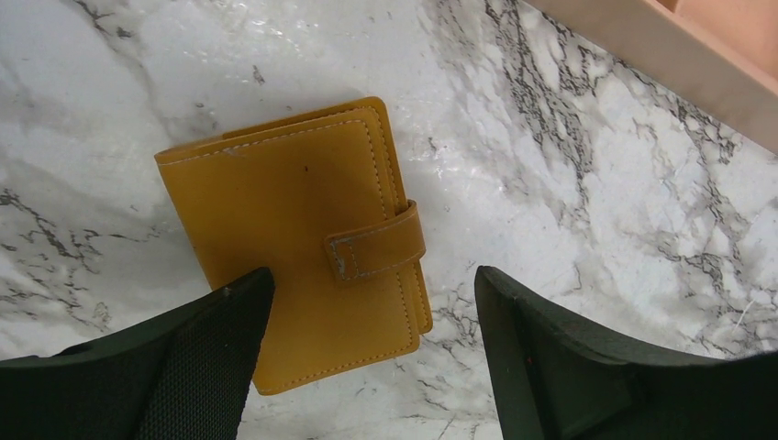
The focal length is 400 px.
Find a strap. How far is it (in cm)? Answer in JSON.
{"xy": [368, 251], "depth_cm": 14.5}
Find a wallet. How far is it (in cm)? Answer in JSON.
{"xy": [293, 205], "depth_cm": 13.6}
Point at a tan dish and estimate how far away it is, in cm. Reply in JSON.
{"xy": [701, 43], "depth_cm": 13.4}
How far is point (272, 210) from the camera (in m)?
0.135
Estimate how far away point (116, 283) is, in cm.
14.6
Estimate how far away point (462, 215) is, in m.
0.176
